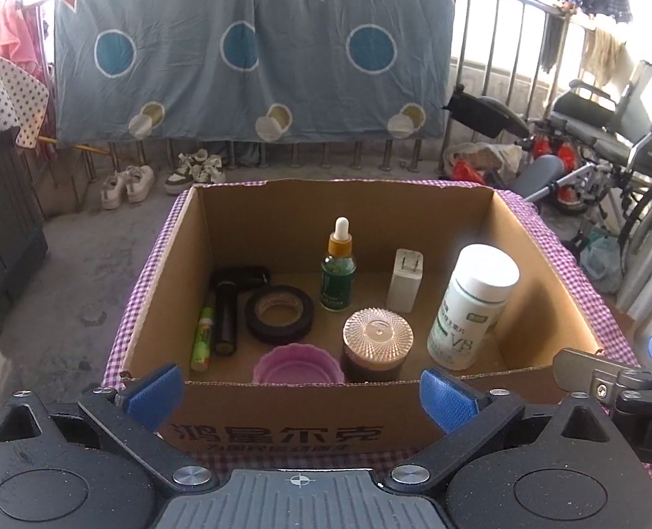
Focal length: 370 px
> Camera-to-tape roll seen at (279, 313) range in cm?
33.0cm
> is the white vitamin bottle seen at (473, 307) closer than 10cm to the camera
No
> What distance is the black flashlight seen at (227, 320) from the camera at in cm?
30.5cm
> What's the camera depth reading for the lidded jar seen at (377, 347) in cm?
26.1cm
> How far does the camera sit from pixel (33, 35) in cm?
98.6cm
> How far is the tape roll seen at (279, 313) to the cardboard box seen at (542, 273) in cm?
22.8cm
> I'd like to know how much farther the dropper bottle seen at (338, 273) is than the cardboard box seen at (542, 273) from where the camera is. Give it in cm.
6.0cm
